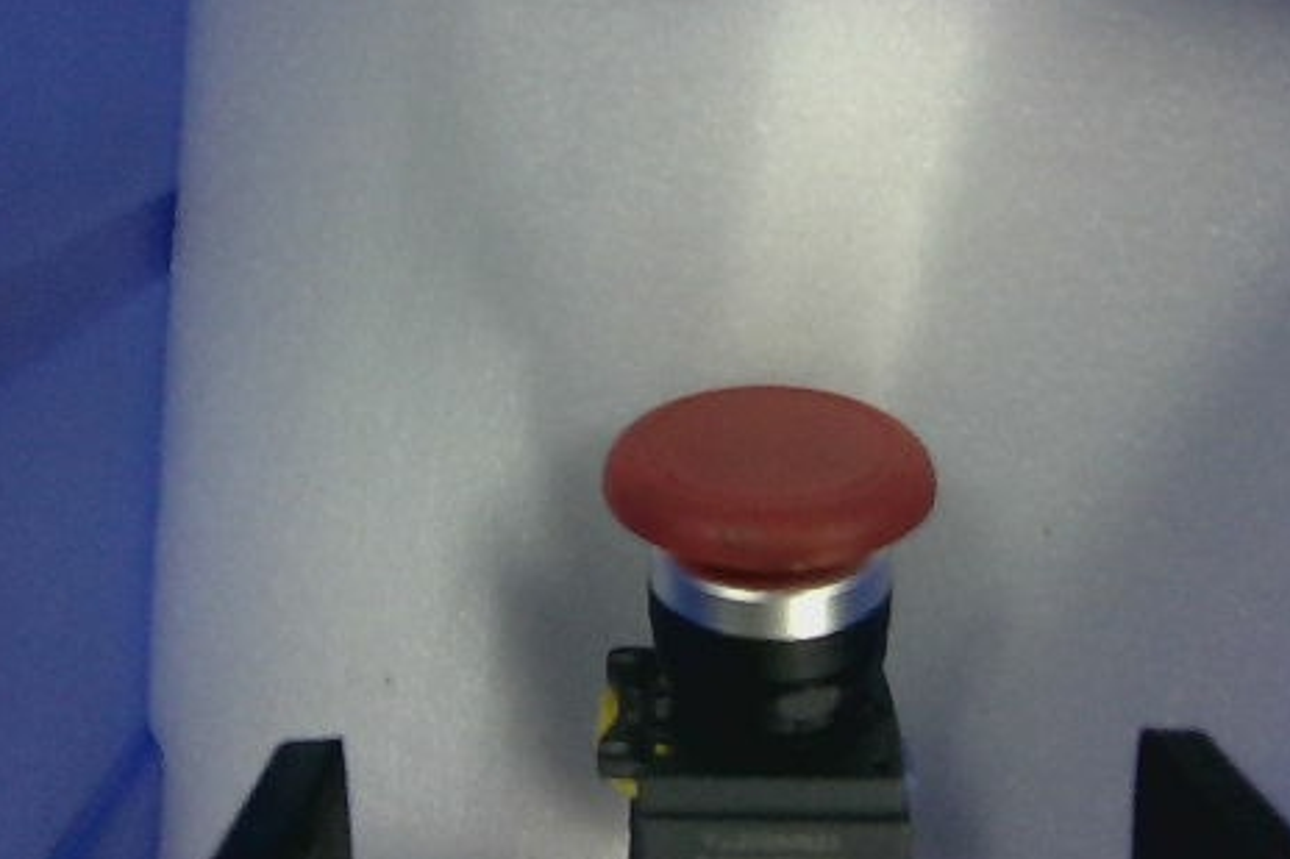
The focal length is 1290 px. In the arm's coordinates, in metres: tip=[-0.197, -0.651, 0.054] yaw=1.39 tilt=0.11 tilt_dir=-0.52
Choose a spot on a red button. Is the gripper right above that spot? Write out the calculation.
Red button: at (774, 487)
Where the gripper would land: (734, 765)
Gap right in the image ~ 0.005 m
Gap up in the image ~ 0.036 m
Image right, in the arm's axes = (cos(yaw), sin(yaw)) = (cos(1.39), sin(1.39)) = (0.180, 0.984)
Image up, in the arm's axes = (-sin(yaw), cos(yaw)) = (-0.984, 0.180)
Move = gap right * image right + gap up * image up = 0.005 * (0.180, 0.984) + 0.036 * (-0.984, 0.180) = (-0.035, 0.011) m
New position = tip + move = (-0.197, -0.651) + (-0.035, 0.011) = (-0.232, -0.640) m
Length of the move = sqrt((-0.035)**2 + 0.011**2) = 0.037 m
Lined up (within 0.02 m)? 0.037 >= 0.02, so no
